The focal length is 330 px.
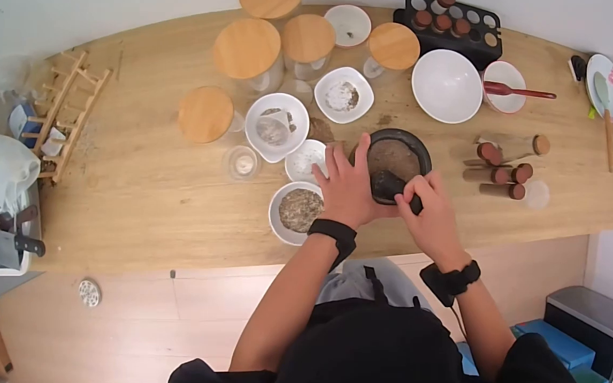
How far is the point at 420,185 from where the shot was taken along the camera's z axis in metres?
0.44

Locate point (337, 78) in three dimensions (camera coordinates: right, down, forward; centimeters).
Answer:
(5.3, -21.4, 59.8)

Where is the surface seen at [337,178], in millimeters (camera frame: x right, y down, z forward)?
(49, -21, 518)

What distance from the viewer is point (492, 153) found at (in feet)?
1.65

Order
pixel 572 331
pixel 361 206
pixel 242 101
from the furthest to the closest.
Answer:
pixel 572 331, pixel 242 101, pixel 361 206

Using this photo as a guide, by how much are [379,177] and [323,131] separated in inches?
6.20

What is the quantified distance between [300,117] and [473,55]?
352 millimetres

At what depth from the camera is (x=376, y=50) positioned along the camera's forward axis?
1.613ft

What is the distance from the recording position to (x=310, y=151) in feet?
2.02

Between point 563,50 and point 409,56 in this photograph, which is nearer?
point 409,56

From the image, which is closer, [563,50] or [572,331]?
[563,50]

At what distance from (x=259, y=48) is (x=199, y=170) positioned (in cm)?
26.2

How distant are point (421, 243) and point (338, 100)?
12.60 inches

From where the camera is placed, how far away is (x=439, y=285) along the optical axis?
1.496 feet

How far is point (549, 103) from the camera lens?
2.060ft

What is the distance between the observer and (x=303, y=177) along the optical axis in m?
0.61

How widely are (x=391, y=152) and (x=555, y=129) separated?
0.47 meters

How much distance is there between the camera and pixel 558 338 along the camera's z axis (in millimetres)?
1175

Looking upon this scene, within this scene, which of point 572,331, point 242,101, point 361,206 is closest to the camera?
point 361,206

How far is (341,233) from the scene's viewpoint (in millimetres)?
435

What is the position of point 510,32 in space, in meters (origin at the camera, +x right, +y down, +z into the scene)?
(0.462, -0.400, 0.610)

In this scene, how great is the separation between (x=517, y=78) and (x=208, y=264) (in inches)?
29.45
